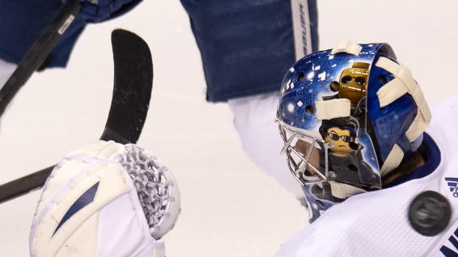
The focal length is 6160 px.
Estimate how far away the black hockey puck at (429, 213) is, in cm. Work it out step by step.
Edge pixels: (429, 190), (429, 237)
Real span ≈ 7.9 cm
Span in the image = 237 - 190 = 47 px
Distance from the camera = focal length × real span / span in the image = 6160 × 7.9 / 47 = 1035.4 cm
